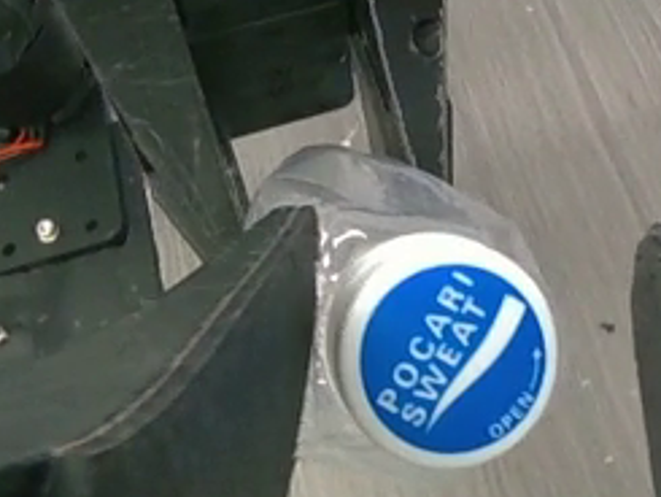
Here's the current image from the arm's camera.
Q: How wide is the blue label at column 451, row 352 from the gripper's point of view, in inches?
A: 0.9 inches
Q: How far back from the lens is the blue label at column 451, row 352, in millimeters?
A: 132 millimeters
